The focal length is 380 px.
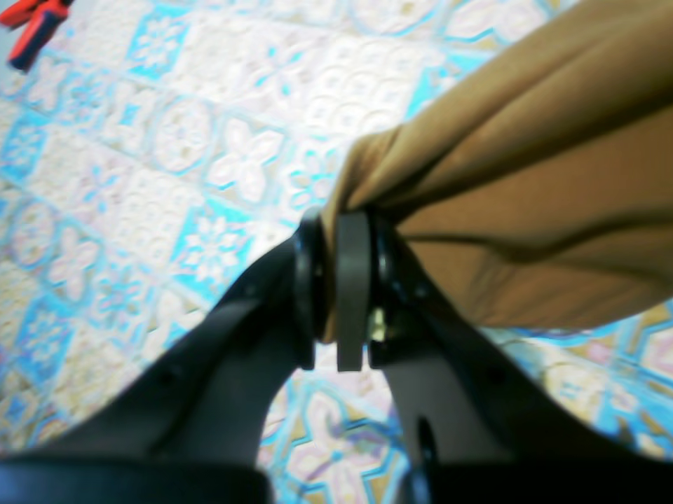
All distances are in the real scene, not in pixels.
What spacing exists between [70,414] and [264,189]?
315mm

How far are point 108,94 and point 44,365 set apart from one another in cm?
32.9

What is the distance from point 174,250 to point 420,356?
349 millimetres

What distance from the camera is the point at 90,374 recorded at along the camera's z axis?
39.5 cm

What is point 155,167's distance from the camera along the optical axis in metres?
0.411

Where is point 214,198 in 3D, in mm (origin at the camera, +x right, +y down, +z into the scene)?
(-117, -51, 369)

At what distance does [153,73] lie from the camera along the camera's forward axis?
444mm

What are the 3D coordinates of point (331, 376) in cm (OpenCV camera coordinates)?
(-0.4, 9.4, 28.6)

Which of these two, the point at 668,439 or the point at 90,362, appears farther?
the point at 90,362

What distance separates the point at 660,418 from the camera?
0.201 metres

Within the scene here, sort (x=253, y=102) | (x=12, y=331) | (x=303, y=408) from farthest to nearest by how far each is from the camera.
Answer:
1. (x=12, y=331)
2. (x=253, y=102)
3. (x=303, y=408)

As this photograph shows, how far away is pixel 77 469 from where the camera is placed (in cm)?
4.0

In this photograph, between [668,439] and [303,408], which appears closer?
[668,439]

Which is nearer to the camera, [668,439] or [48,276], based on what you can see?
[668,439]

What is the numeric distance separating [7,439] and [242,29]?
52.9cm

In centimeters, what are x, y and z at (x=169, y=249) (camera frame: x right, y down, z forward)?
(-16.6, -0.2, 38.1)

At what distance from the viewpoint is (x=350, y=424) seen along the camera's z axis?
27.4 centimetres

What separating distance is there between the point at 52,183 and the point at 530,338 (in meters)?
0.558

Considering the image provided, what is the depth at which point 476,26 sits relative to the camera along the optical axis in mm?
288

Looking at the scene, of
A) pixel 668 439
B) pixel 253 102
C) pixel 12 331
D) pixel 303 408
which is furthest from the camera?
pixel 12 331

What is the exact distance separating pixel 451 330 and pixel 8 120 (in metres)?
0.728

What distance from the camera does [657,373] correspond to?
0.205m

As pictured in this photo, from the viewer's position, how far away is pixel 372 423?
0.267m
